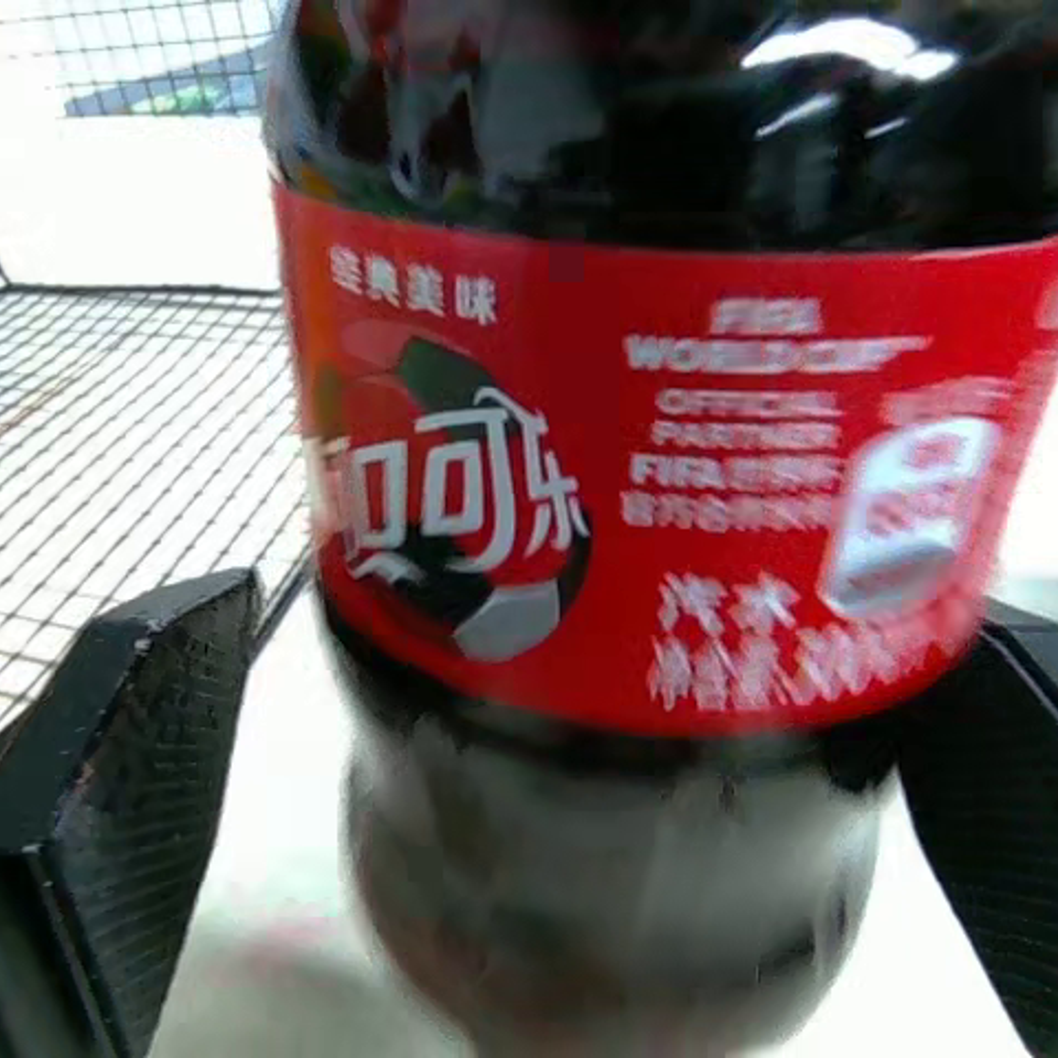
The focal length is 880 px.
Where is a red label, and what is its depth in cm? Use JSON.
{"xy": [642, 490], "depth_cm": 5.4}
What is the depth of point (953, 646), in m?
0.07
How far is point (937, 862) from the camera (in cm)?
8.0
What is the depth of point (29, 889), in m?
0.06
